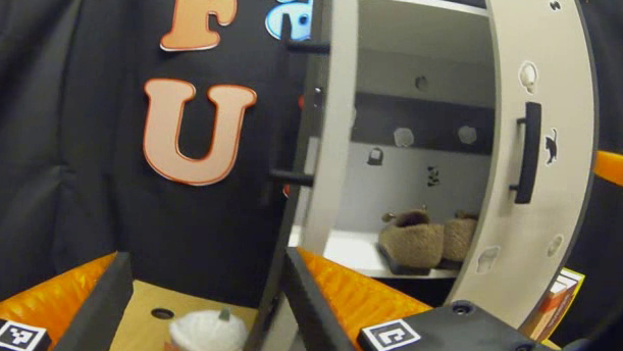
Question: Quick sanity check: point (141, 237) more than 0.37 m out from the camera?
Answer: yes

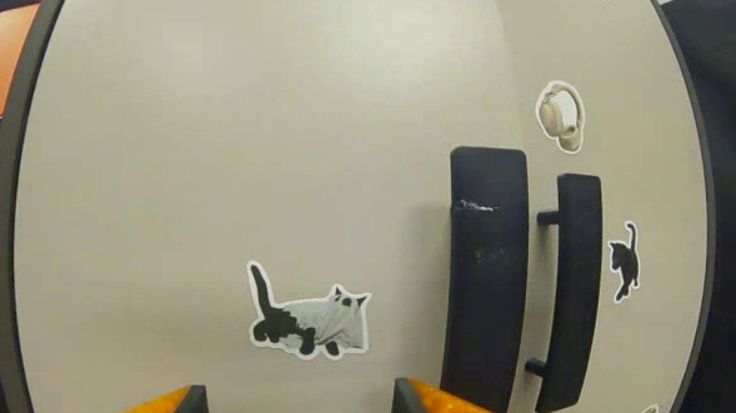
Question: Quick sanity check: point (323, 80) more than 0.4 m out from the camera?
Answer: no

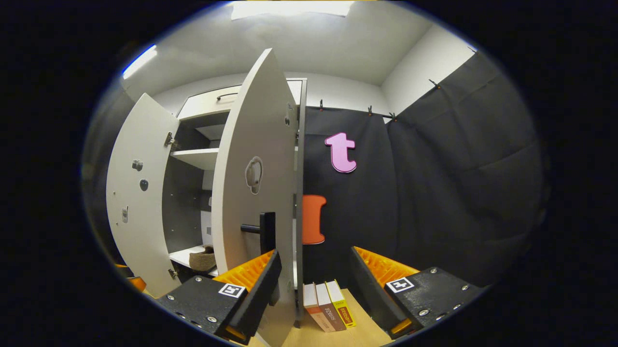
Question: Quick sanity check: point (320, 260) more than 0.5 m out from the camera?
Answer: yes

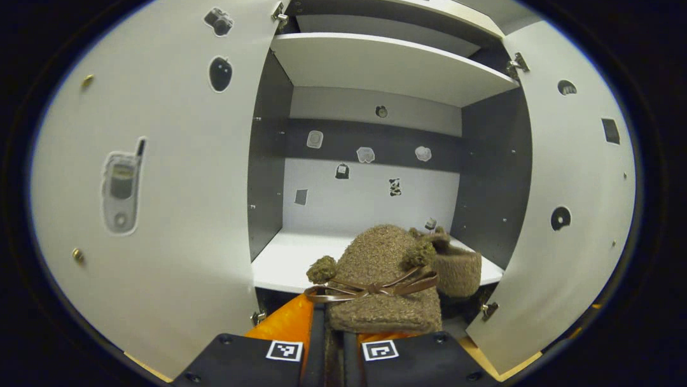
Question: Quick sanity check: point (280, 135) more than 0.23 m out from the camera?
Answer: yes

